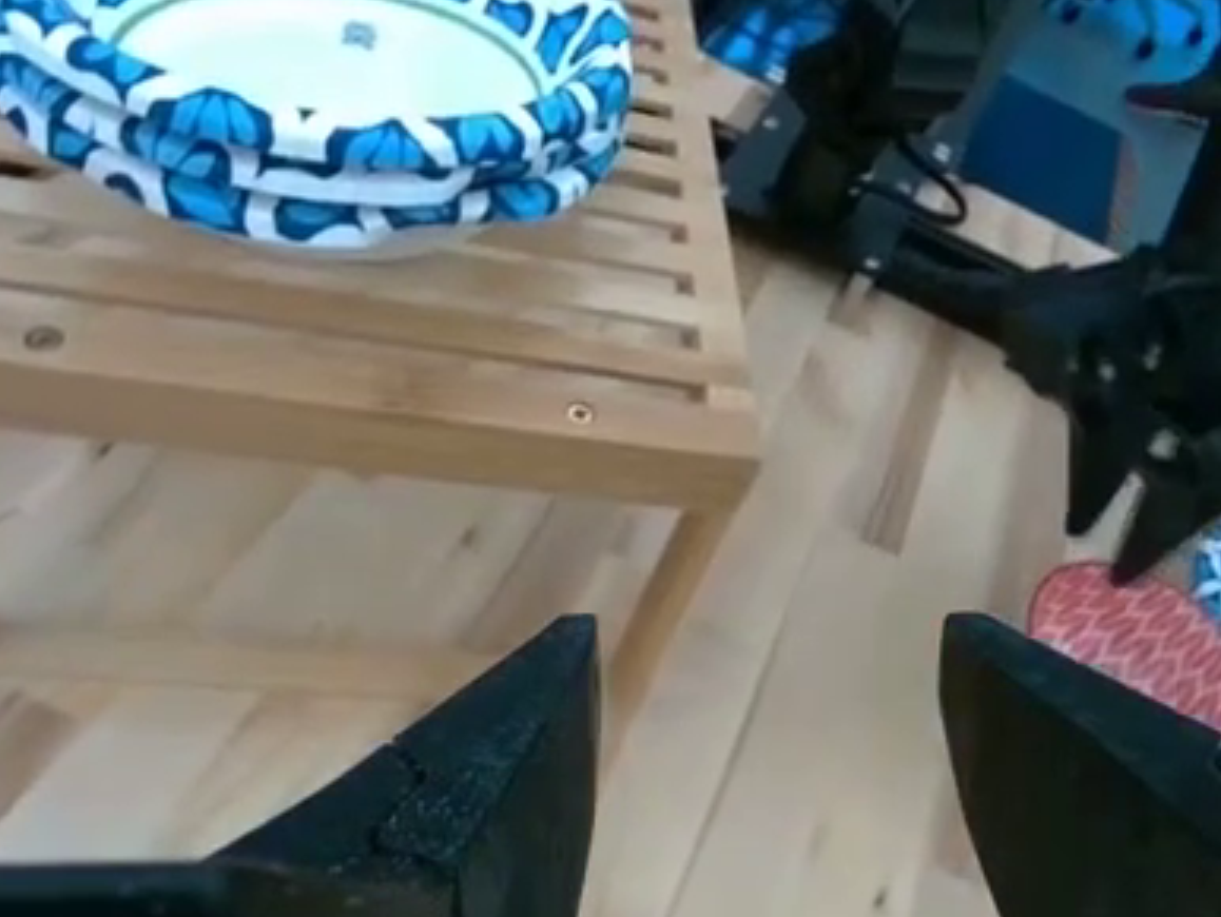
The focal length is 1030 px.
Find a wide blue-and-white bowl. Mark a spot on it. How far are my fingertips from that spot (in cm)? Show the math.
Where the fingertips would meet: pixel (776, 663), depth: about 11.0 cm
Wide blue-and-white bowl: pixel (336, 36), depth: about 35.4 cm
Forward = object depth - fingertip depth = 35.4 - 11.0 = 24.4 cm
Right of the fingertips: about -13.0 cm
Down from the fingertips: about -17.5 cm
Distance = sqrt(forward^2 + right^2 + down^2) = sqrt(24.4^2 + (-13.0)^2 + (-17.5)^2) = 32.7 cm
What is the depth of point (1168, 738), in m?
0.076
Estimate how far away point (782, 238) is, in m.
0.700
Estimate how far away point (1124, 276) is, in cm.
44.8
